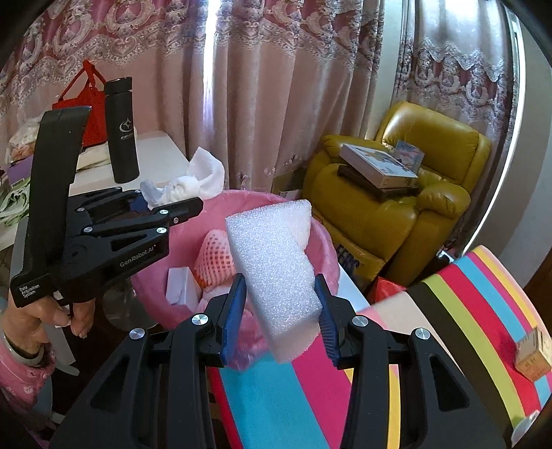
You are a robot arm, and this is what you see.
The real-world distance between the white foam block at (276, 273) and the point at (207, 117) is approximately 88.4 cm.
Of the white foam block at (276, 273) and the point at (166, 177), the more remote from the camera is the point at (166, 177).
Measured point to point, the point at (391, 204) and the point at (384, 115) are 102.3 cm apart.
Going straight from the point at (155, 105) to the point at (111, 296) covers 97.3 cm.
The real-world distance between the point at (166, 177) and the point at (317, 60) is approximately 107.4 cm.
